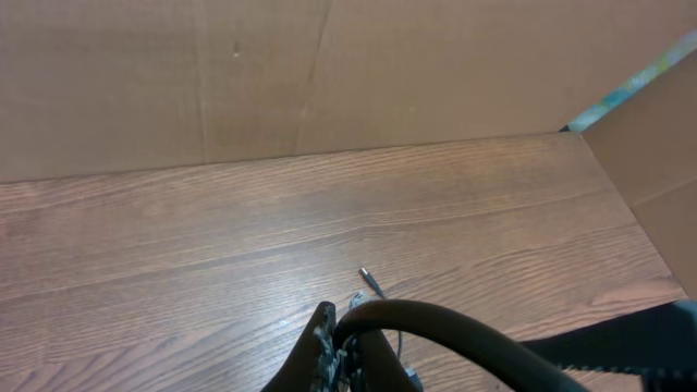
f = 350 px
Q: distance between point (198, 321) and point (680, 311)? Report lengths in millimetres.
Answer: about 492 millimetres
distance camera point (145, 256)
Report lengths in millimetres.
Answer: about 491 millimetres
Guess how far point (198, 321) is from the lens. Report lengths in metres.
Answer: about 0.471 metres
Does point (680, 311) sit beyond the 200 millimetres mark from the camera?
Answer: no
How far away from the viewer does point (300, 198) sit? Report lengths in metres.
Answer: about 0.597 metres
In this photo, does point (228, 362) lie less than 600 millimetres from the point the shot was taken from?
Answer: yes
